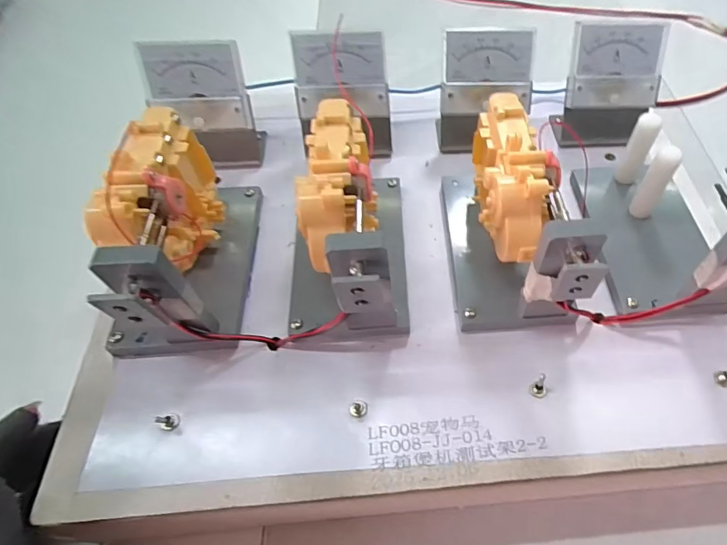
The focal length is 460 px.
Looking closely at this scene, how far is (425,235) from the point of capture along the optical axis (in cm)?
31.0

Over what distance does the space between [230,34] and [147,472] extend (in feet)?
1.774

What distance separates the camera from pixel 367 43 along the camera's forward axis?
31.6 cm

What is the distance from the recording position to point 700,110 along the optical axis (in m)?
0.454

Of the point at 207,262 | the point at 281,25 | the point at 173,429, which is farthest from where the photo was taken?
the point at 281,25

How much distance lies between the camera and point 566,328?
258mm

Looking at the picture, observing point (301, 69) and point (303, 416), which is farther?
point (301, 69)

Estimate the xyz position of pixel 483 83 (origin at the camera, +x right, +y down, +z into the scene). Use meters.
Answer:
(0.086, -0.133, 0.322)

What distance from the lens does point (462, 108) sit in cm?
32.6

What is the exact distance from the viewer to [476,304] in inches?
10.52

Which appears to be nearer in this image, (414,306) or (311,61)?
(414,306)

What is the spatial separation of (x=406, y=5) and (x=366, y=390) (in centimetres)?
55.2

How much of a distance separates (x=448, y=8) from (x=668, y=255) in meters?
0.474

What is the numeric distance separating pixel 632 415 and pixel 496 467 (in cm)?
7.9

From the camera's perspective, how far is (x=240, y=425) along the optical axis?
0.821 ft

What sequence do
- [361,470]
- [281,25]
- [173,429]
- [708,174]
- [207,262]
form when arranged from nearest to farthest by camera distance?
[361,470], [173,429], [207,262], [708,174], [281,25]

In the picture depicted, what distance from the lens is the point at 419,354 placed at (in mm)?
262

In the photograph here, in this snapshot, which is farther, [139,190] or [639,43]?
[639,43]

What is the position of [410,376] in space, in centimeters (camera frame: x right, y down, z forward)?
(2.7, 5.8, 25.4)

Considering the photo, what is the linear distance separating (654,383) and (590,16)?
0.511 meters

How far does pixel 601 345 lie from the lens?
250mm

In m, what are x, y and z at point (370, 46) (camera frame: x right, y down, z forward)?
(0.007, -0.151, 0.317)

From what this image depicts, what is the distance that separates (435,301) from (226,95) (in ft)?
0.653
